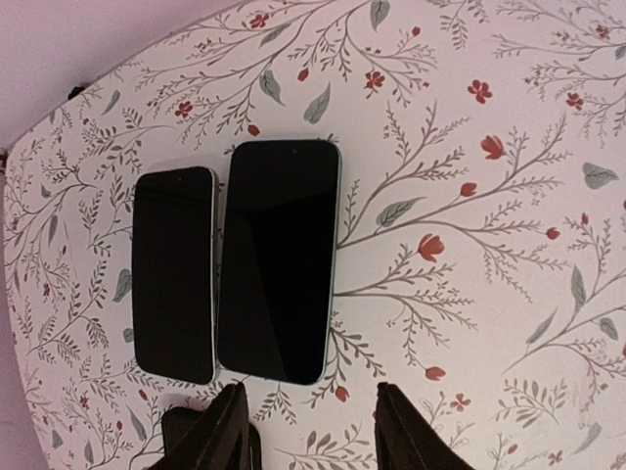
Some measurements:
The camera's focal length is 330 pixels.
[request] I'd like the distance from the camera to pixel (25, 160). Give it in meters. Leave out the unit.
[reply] 0.287
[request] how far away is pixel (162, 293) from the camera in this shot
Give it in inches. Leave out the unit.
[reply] 8.3
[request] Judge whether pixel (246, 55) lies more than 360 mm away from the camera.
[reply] No
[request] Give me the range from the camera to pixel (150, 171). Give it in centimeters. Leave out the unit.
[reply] 23.4
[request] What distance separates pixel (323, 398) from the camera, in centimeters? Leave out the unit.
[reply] 18.7
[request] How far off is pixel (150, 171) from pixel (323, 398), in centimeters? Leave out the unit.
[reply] 20.3
